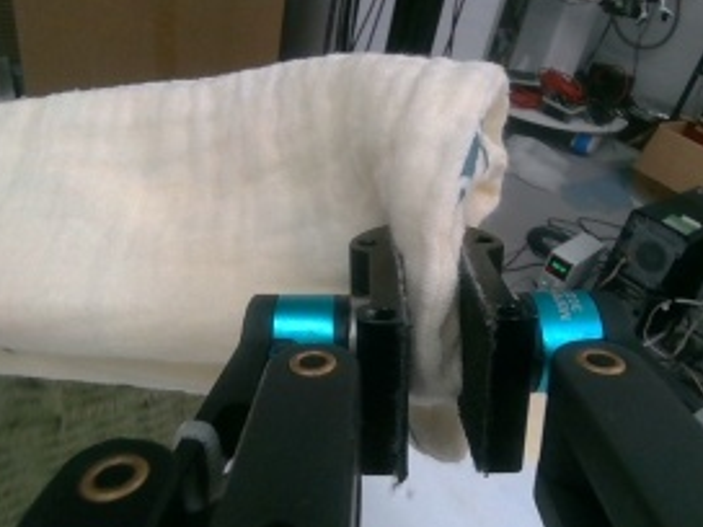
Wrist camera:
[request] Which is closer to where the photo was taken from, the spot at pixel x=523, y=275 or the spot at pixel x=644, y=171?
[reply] spot at pixel x=523, y=275
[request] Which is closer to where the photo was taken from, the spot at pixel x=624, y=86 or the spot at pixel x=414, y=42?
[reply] spot at pixel x=414, y=42
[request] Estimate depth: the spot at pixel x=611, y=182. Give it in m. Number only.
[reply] 2.55
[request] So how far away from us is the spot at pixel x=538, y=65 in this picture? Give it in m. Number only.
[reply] 2.85
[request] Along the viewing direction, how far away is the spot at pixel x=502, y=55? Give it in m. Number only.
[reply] 2.92
